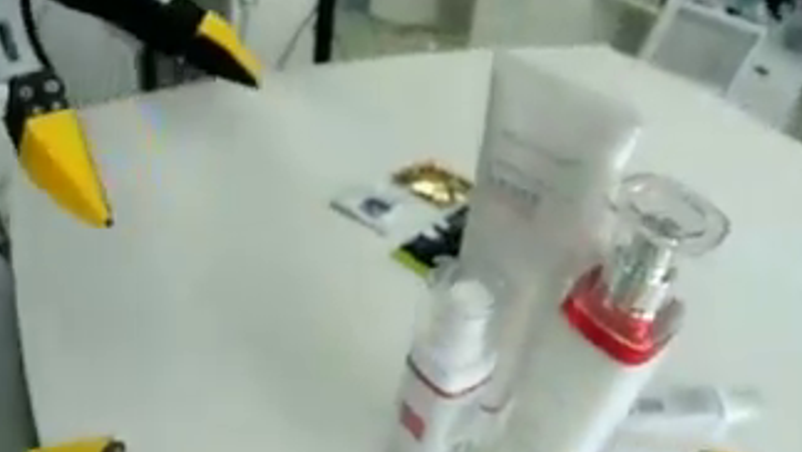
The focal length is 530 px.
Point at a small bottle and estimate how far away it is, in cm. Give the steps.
Pixel: (450, 368)
Edge pixels: (406, 367), (477, 397)
Apparent size = √((477 − 406)² + (397 − 367)²) = 77 px
Real size ≈ 2.9 cm
Depth = focal length × real size / apparent size = 530 × 2.9 / 77 = 20.0 cm
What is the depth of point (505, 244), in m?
0.20
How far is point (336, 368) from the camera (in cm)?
28.8
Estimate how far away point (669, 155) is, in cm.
63.0
